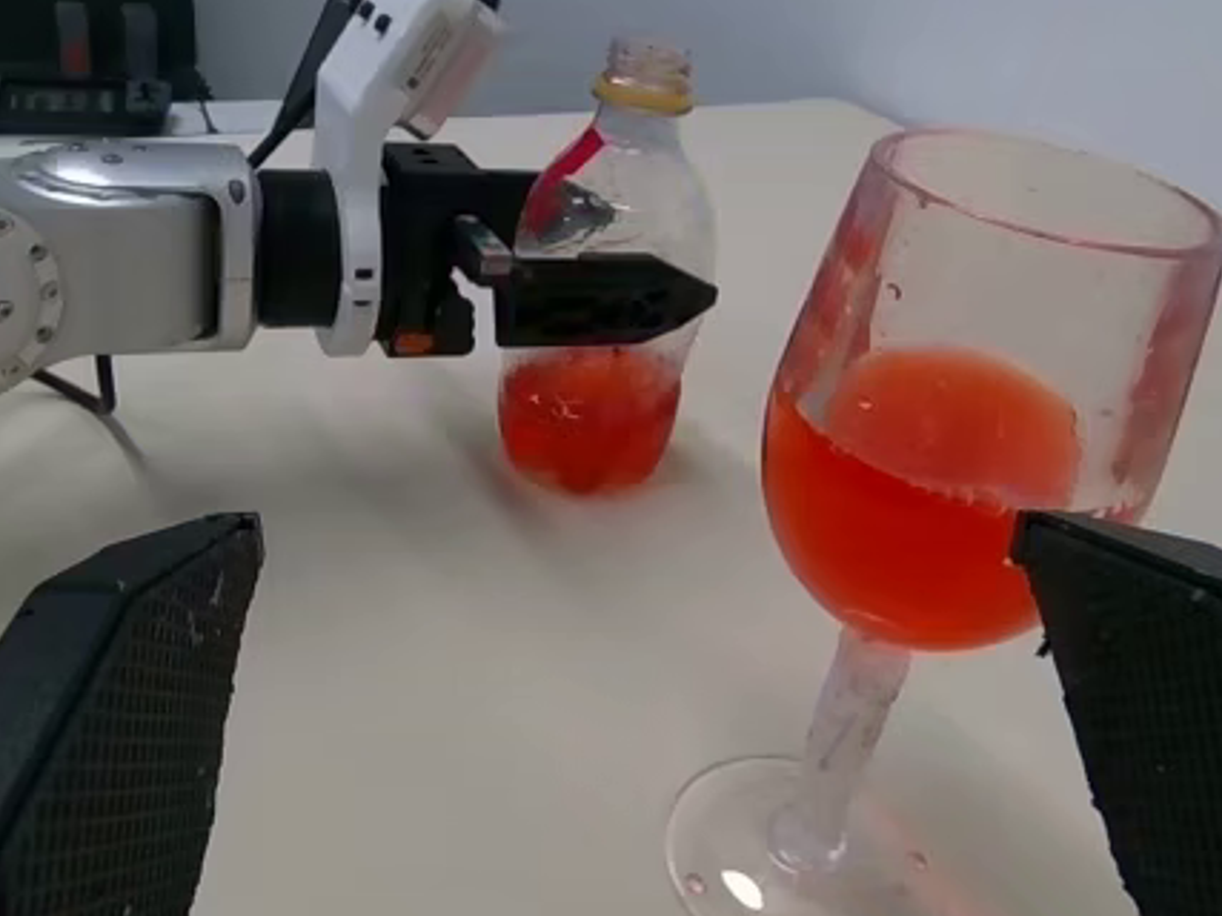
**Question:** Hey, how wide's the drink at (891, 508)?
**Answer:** approx. 5.3 cm

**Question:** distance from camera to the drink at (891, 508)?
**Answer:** approx. 19.2 cm

